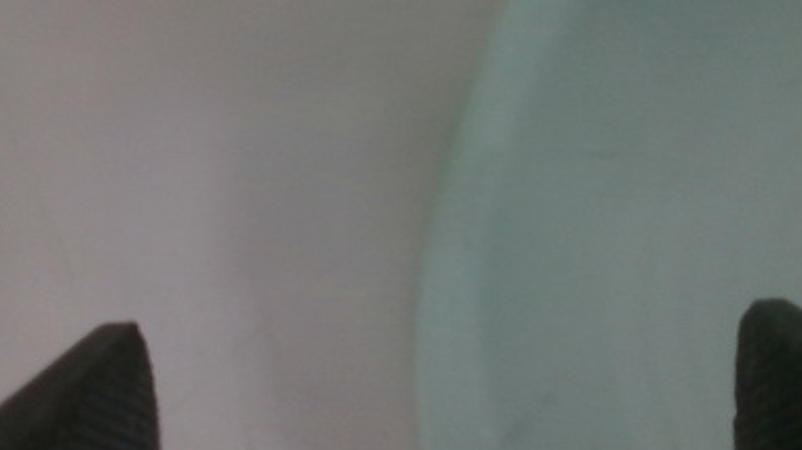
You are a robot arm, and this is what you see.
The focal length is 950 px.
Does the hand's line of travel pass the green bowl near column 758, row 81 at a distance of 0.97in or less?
no

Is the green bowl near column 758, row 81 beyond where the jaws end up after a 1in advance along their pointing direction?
yes

